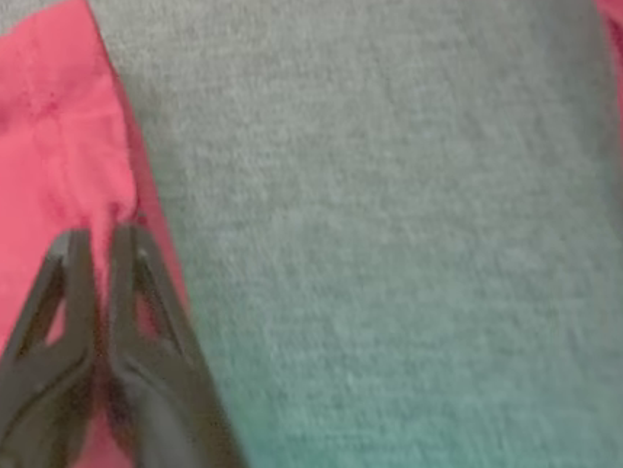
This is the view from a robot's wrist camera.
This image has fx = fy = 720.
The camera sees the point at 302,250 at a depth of 13.9 cm.
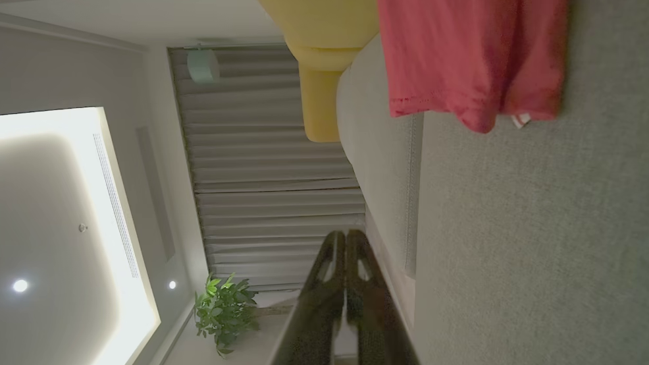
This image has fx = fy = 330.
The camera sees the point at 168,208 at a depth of 390.1 cm.
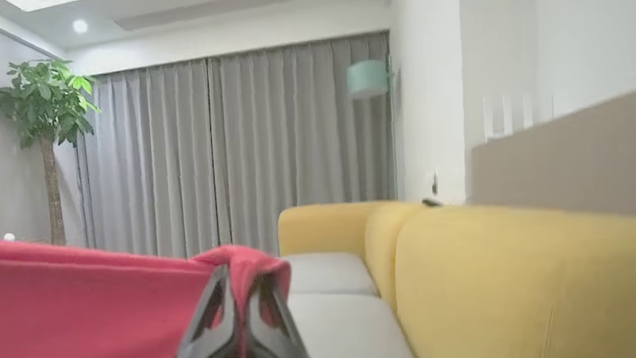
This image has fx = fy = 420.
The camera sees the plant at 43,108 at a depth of 294.6 cm.
